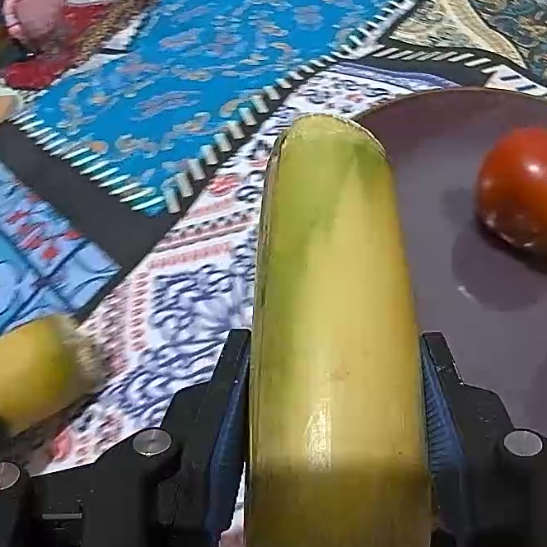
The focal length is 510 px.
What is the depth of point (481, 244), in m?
0.20
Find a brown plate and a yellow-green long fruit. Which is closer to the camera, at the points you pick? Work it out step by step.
Brown plate: pixel (512, 319), depth: about 17.7 cm
Yellow-green long fruit: pixel (338, 505), depth: about 7.8 cm
Depths: 7.8 < 17.7
Closer: yellow-green long fruit
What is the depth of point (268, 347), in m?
0.10
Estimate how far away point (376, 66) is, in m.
0.28
